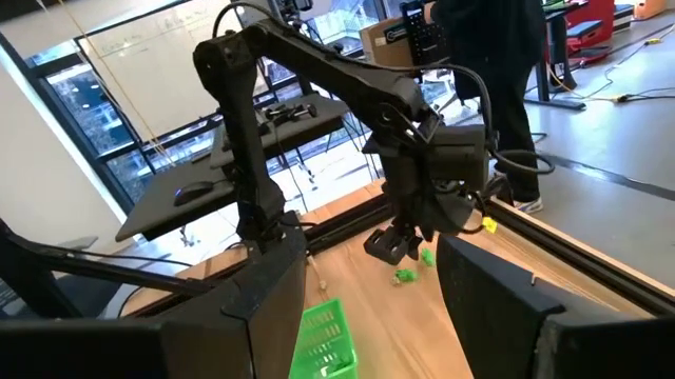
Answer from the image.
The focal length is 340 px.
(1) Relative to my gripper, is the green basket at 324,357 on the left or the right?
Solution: left
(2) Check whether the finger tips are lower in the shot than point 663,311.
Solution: no
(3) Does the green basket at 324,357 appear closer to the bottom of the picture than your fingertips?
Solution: yes
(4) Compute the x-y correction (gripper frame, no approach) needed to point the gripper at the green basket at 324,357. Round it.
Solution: 0.04 m left, 0.31 m down
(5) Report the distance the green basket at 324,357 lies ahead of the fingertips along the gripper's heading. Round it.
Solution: 0.24 m
